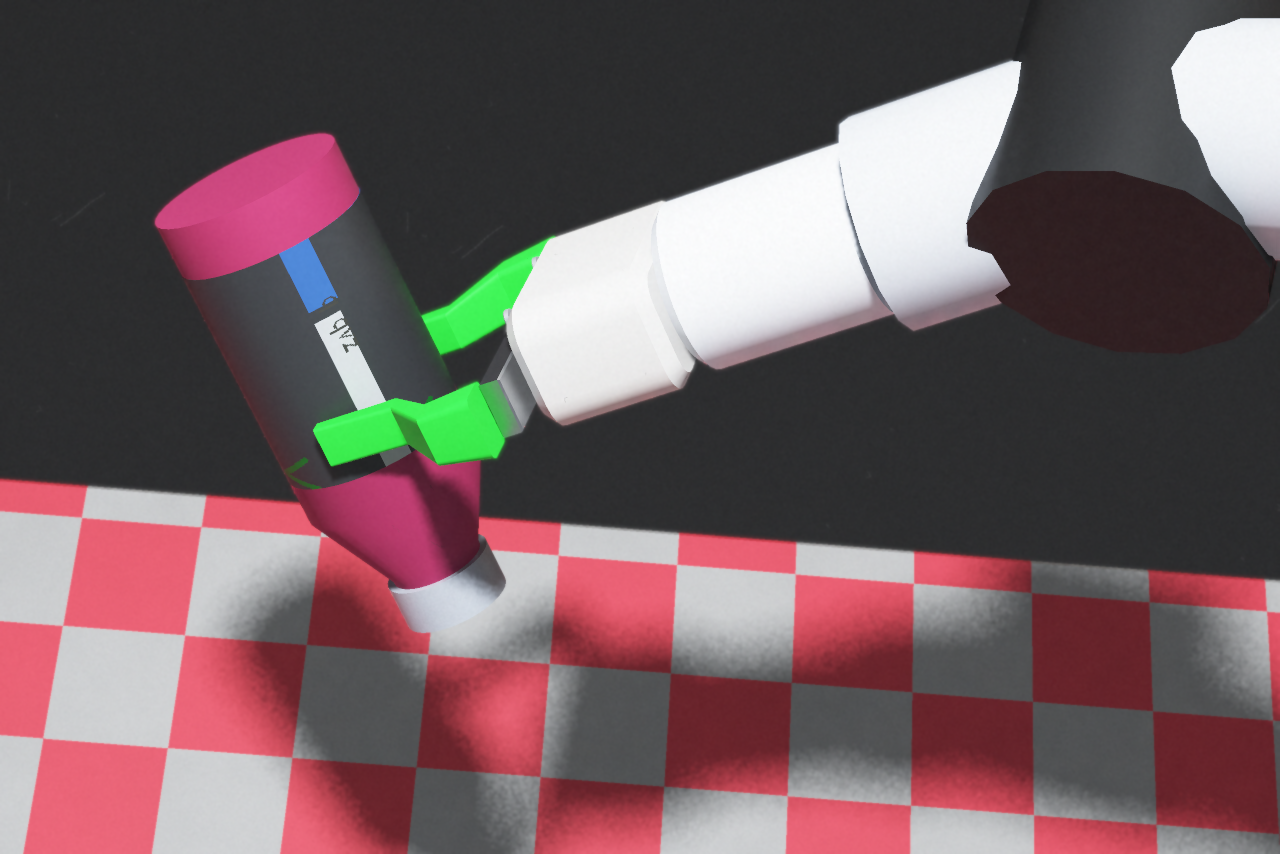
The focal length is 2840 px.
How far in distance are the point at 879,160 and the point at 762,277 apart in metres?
0.04

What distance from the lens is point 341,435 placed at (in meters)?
0.73

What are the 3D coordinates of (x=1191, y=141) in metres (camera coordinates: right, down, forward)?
(0.126, -0.065, 0.646)

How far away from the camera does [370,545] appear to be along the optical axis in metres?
0.76

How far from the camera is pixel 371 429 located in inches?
28.72

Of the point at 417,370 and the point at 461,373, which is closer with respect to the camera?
the point at 417,370

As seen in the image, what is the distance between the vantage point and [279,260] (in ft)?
2.37

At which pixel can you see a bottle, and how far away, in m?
(331, 356), 0.732 m

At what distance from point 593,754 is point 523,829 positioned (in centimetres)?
3.8

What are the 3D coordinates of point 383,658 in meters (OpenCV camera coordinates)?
(-0.093, 0.084, 1.030)

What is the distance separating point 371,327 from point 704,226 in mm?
93

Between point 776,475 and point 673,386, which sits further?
point 776,475

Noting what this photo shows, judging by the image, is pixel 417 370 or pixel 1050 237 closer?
pixel 1050 237

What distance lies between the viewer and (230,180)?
747 millimetres

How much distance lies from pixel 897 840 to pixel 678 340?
34.7cm

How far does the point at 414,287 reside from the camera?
7.002 feet

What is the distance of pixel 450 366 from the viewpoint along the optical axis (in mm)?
2103

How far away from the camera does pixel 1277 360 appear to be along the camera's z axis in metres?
2.15
